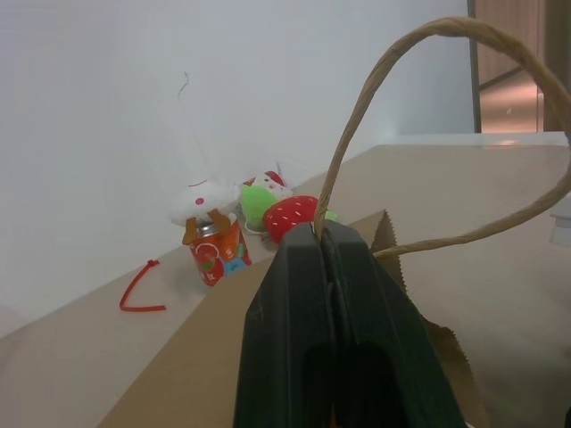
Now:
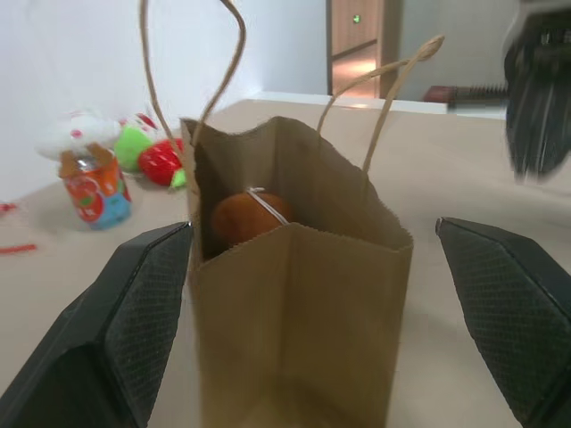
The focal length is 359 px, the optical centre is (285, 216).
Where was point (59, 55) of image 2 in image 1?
[201, 124]
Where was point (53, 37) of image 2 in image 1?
[197, 109]
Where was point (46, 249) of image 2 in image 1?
[172, 311]
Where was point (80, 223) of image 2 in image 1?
[203, 286]
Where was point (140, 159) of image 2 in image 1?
[265, 218]
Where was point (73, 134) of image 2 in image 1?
[197, 202]
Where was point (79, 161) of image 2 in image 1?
[203, 228]
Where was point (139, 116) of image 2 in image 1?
[268, 174]
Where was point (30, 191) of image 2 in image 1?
[172, 248]
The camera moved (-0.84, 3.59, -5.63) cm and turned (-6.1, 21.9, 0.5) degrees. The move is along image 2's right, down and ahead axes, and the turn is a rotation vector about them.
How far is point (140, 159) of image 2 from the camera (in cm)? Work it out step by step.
In image 1: (265, 218)
Lens distortion: small
Without the rotation = (265, 218) rotated by (6.1, -21.9, -0.5) degrees = (116, 178)
Shift in x = 116 − 140 = -24 px
Pixels from centre = 116 − 285 = -169 px
Depth = (focal length × move right − pixels from centre × move ahead) ÷ shift = (359 × (-0.84) − (-169) × (-5.63)) ÷ (-24) = (-301.56 − 951.47) ÷ (-24) = -1253.03 ÷ (-24) = 52.2 cm
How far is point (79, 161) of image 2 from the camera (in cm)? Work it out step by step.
In image 1: (203, 228)
Lens distortion: small
Without the rotation = (203, 228) rotated by (6.1, -21.9, -0.5) degrees = (35, 189)
Shift in x = 35 − 79 = -44 px
Pixels from centre = 35 − 285 = -250 px
Depth = (focal length × move right − pixels from centre × move ahead) ÷ shift = (359 × (-0.84) − (-250) × (-5.63)) ÷ (-44) = (-301.56 − 1407.5) ÷ (-44) = -1709.06 ÷ (-44) = 38.8 cm
